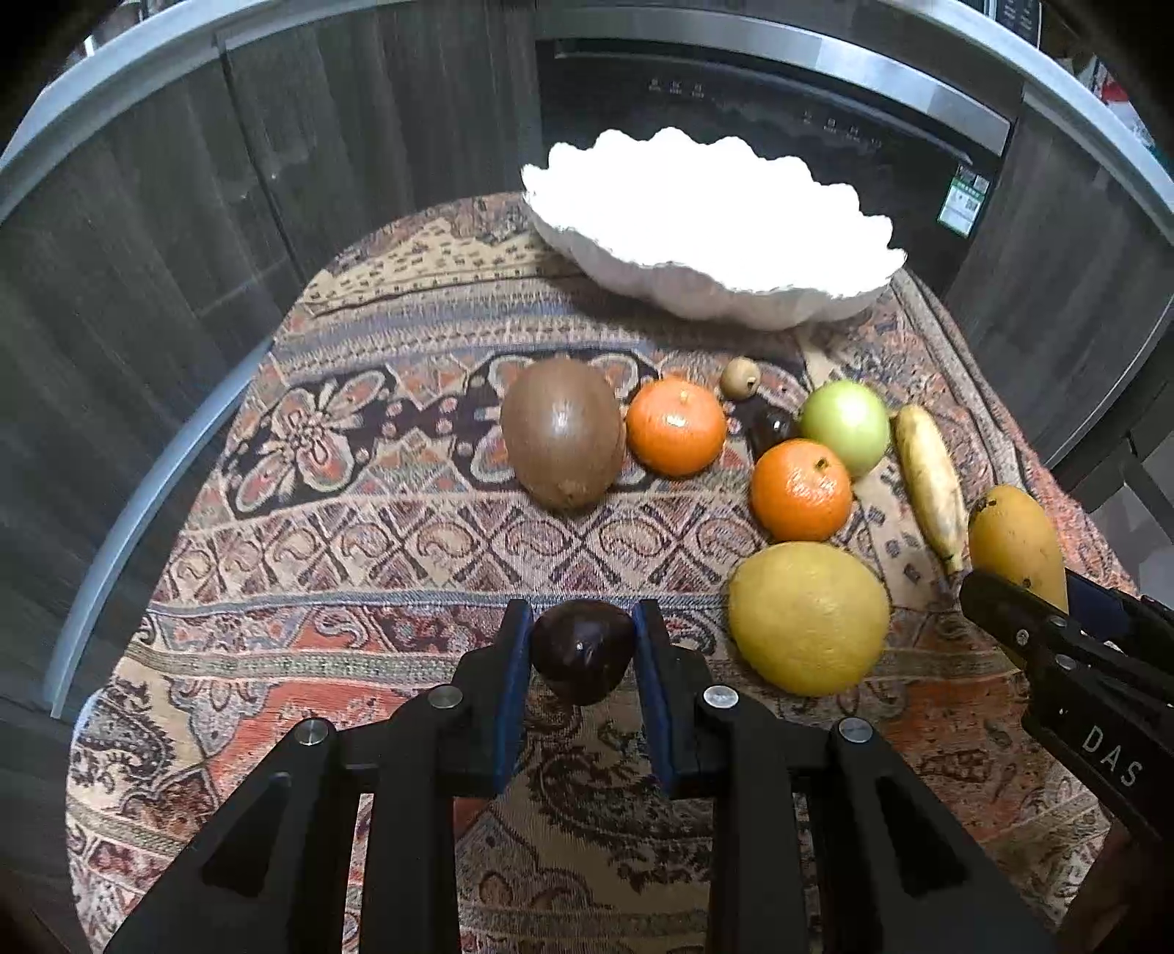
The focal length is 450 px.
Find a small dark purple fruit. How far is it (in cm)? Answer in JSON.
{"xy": [585, 641], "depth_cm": 10.3}
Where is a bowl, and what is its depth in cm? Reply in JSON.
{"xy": [715, 230], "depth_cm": 33.1}
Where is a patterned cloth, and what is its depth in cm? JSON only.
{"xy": [360, 534], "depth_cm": 19.8}
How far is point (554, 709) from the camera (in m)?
0.158
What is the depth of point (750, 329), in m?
0.267
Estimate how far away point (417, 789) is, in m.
0.052
